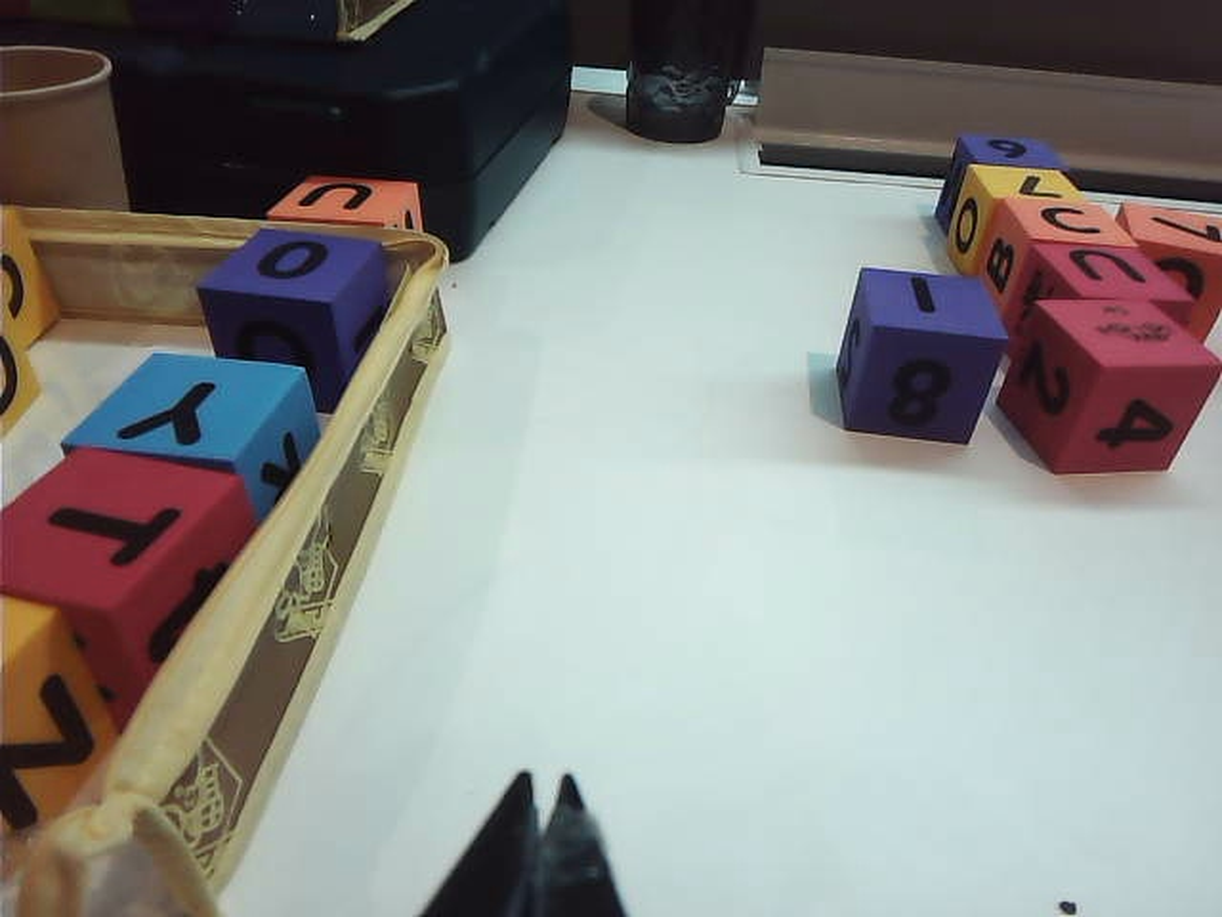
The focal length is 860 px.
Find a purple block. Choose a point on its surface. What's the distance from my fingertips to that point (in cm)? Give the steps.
Where the fingertips would meet: pixel (542, 808), depth ≈ 9.5 cm
Purple block: pixel (923, 348), depth ≈ 33.1 cm
Ahead = object depth − fingertip depth = 33.1 − 9.5 = 23.6 cm
Right of the fingertips ≈ 12.2 cm
Down from the fingertips ≈ -8.1 cm
Straight-line distance = √(ahead² + right² + down²) = √(23.6² + 12.2² + (-8.1)²) = 27.8 cm
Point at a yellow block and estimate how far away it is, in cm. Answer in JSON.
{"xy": [986, 182], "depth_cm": 45.7}
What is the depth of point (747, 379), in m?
0.38
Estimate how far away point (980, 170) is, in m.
0.47
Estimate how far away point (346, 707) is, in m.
0.24
